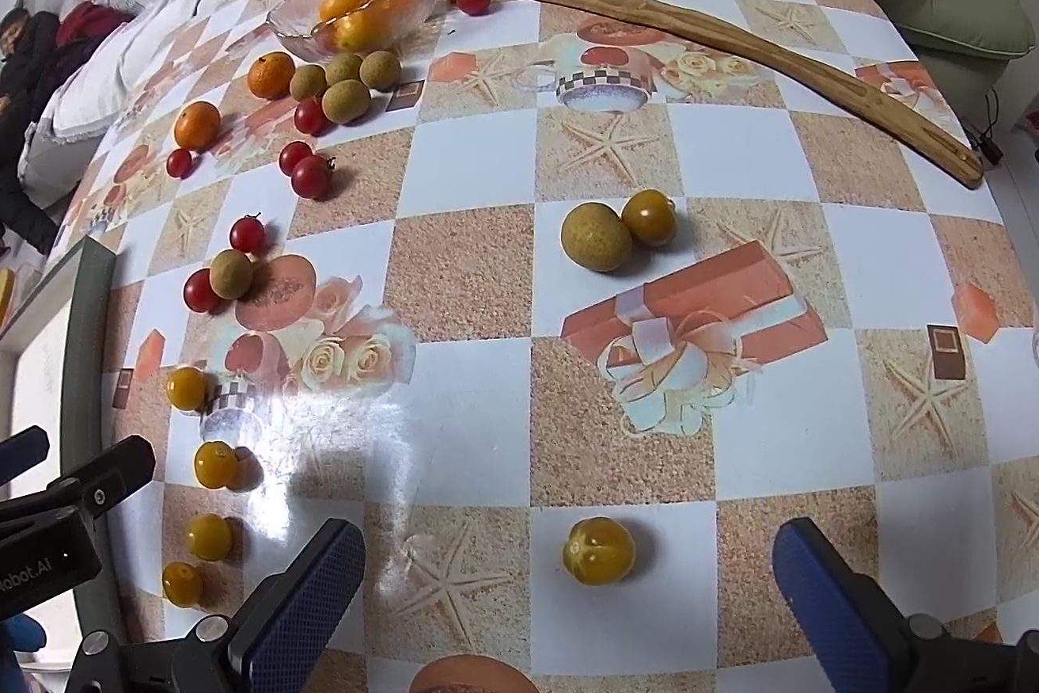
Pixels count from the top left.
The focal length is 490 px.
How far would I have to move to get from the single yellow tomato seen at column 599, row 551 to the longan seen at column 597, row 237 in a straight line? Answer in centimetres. 10.8 cm
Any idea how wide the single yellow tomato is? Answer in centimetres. 2.4 cm
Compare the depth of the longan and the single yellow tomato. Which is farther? the longan
